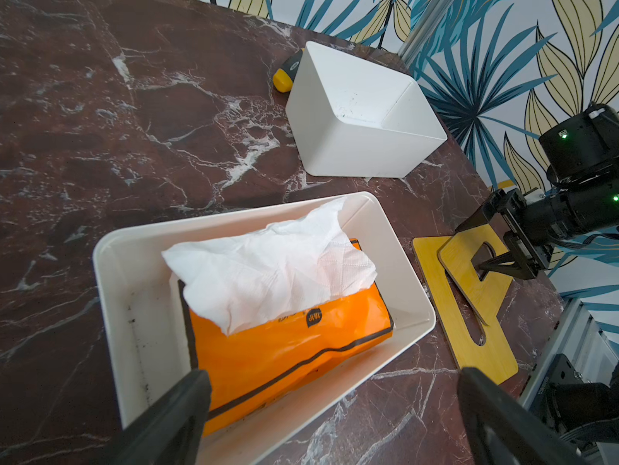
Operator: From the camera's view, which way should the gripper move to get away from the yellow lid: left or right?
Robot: right
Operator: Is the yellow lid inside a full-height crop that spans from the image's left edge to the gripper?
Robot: yes
